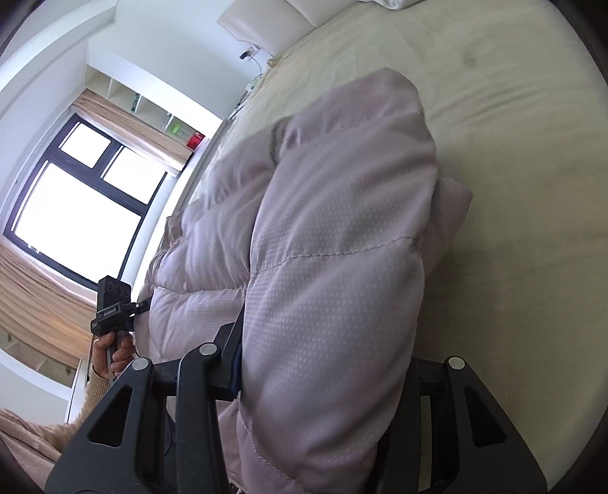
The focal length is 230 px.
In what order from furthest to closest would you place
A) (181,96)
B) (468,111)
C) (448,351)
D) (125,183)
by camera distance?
(125,183) > (181,96) > (468,111) > (448,351)

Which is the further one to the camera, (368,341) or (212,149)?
(212,149)

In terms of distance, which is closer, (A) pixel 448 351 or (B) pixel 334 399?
(B) pixel 334 399

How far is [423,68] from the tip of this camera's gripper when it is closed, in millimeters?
383

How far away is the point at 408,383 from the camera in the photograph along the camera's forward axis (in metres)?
0.066

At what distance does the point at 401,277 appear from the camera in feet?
0.248

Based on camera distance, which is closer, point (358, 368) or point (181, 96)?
point (358, 368)

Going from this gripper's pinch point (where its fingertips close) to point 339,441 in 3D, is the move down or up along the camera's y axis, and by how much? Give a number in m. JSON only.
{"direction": "down", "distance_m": 0.030}

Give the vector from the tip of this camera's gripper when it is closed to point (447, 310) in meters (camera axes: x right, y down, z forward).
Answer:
(0.097, 0.005, 0.002)

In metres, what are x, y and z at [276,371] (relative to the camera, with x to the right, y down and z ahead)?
(-0.008, 0.045, 0.077)

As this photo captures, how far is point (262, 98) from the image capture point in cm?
88.5

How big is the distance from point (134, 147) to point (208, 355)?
111.78 inches

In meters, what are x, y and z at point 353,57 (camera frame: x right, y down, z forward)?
(0.135, -0.479, 0.442)

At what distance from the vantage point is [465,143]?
164 millimetres

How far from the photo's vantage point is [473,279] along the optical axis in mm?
125

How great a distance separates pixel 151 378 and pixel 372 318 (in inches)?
3.17

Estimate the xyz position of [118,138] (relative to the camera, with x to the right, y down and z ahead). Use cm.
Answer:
(-203.6, -121.5, 183.6)

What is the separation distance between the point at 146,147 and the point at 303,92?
7.678 ft

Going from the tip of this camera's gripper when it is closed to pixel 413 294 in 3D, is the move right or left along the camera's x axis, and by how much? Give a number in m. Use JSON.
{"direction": "right", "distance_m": 0.039}

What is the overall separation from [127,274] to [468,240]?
8.404 feet

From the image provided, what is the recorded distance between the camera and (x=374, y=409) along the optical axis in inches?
2.44

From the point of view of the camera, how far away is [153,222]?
6.977 ft

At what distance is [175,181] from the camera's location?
2.308 meters

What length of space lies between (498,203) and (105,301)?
54.2 centimetres

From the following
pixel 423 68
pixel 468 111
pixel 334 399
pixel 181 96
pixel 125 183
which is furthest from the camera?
pixel 125 183

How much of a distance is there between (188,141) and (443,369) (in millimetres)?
2754

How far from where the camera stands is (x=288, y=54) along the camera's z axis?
1.193 m
